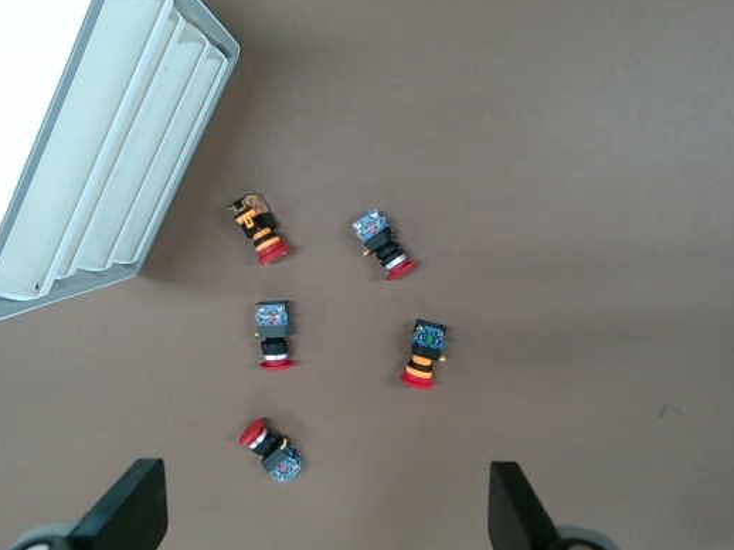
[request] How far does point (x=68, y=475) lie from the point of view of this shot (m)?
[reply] 0.674 metres
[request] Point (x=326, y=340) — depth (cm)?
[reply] 65.0 centimetres
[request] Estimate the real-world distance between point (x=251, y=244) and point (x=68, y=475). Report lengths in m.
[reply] 0.376 metres
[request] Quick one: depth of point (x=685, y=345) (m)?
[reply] 0.650 metres
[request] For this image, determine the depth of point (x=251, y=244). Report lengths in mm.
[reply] 636 millimetres
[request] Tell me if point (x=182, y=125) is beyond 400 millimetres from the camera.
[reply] Yes
